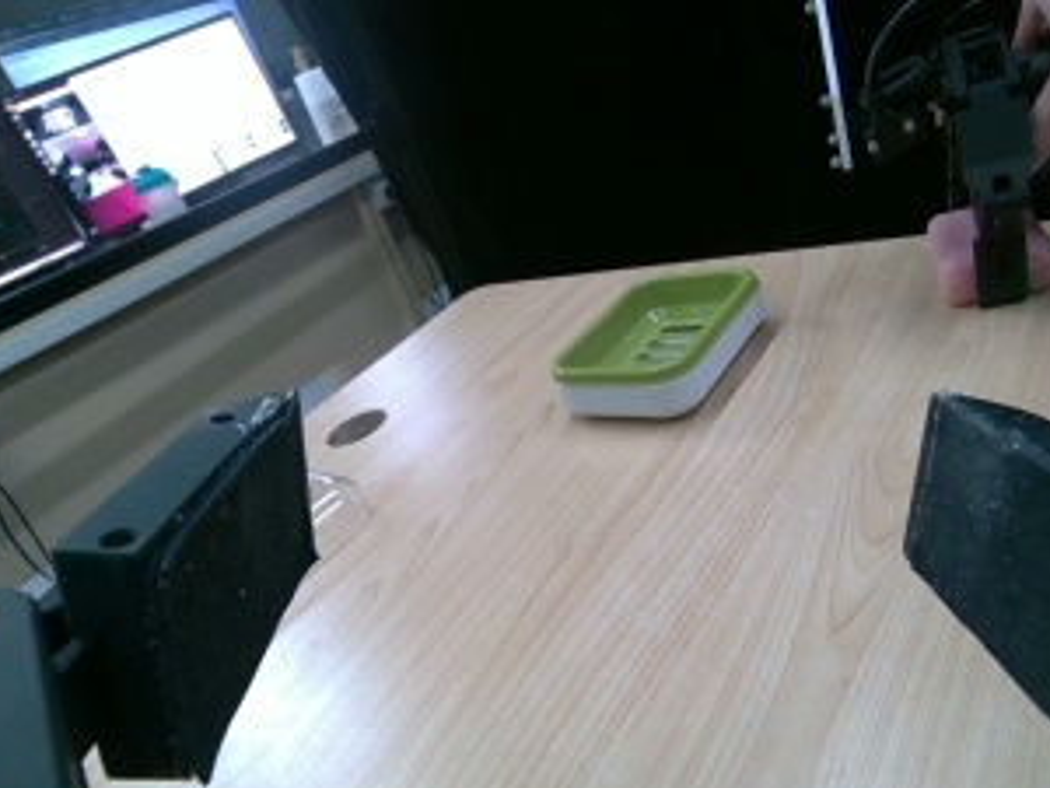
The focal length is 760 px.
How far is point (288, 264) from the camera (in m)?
2.035
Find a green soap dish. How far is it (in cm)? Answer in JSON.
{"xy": [631, 372], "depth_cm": 41.3}
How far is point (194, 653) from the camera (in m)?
0.071
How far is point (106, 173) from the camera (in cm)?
195.8
